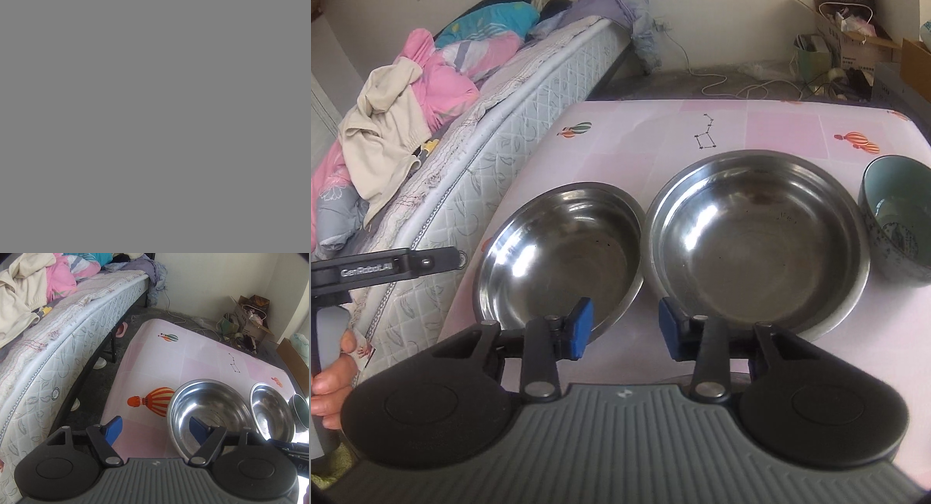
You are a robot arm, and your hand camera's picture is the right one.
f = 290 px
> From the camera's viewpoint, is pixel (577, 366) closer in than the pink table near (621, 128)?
Yes.
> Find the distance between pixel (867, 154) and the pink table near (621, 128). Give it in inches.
Around 13.1 in.
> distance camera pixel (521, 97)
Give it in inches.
Around 27.4 in.
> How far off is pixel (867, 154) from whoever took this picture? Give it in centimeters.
Around 23.6 cm.
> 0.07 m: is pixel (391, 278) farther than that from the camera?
Yes.
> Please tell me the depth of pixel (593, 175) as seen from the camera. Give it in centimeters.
Around 35.2 cm.
